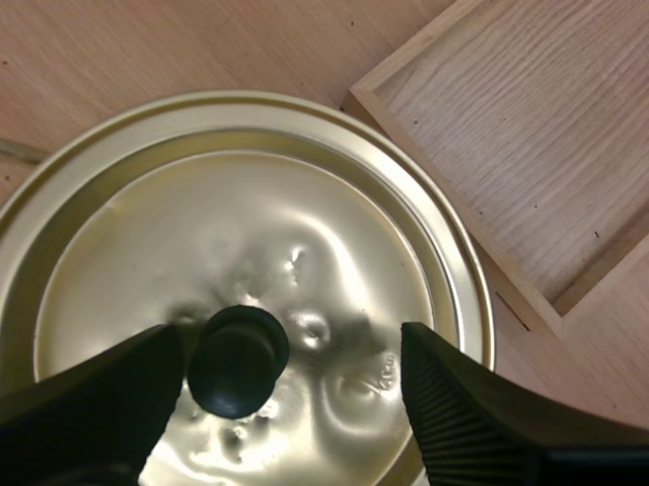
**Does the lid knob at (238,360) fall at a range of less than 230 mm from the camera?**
Yes

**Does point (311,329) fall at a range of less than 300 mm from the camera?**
Yes

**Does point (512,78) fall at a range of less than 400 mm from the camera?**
Yes

